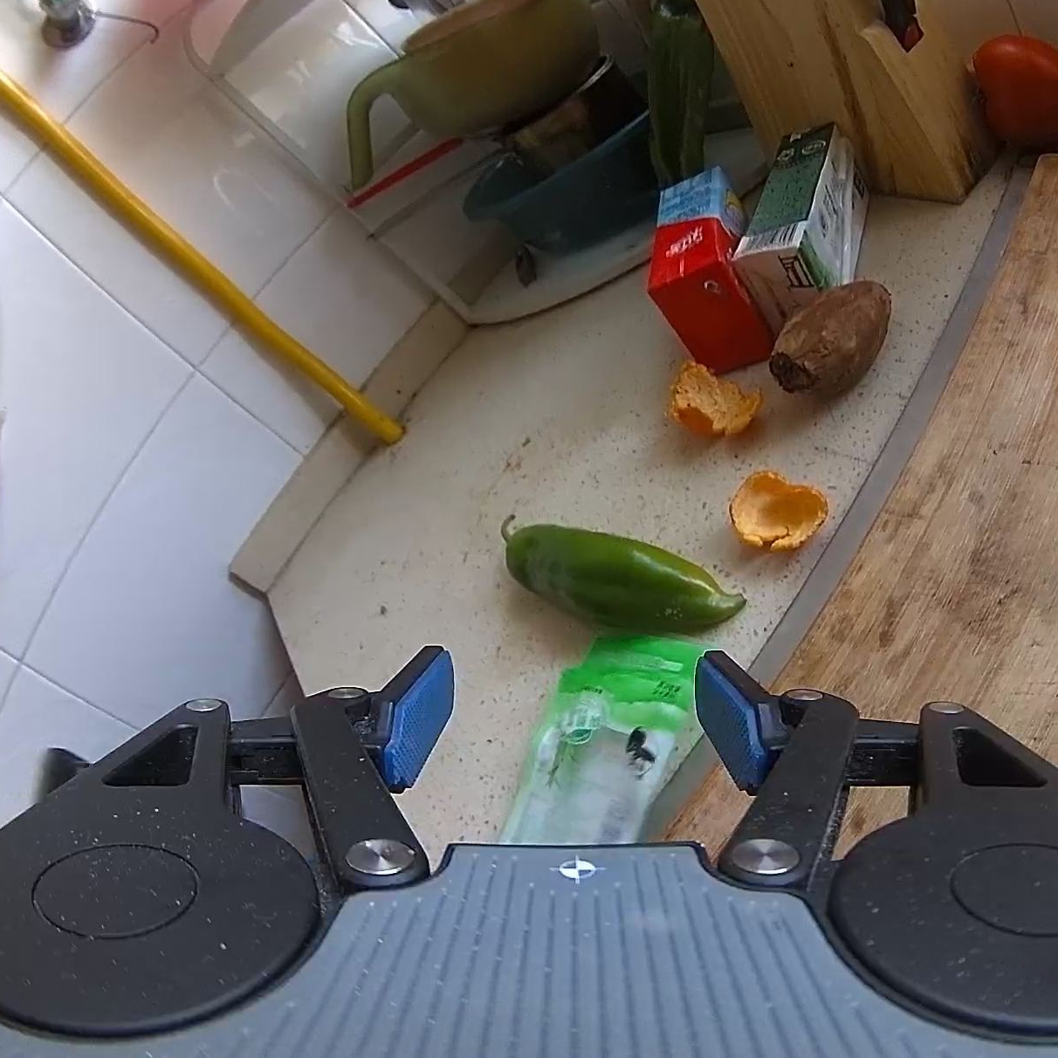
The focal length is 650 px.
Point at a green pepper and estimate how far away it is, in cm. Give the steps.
Location: (622, 579)
Edges: (606, 628), (631, 538)
Apparent size = √((631 − 606)² + (628 − 538)²) = 93 px
Actual size ≈ 4.0 cm
Distance from the camera = focal length × actual size / apparent size = 650 × 4.0 / 93 = 28.0 cm
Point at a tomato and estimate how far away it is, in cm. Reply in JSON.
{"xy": [1024, 89], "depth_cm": 23.4}
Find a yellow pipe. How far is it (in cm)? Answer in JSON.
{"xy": [133, 212], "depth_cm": 38.5}
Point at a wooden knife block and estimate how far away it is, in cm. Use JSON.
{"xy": [823, 44], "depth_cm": 26.4}
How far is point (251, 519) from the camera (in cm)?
53.6
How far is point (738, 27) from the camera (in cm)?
29.4
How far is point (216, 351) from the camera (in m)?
0.48
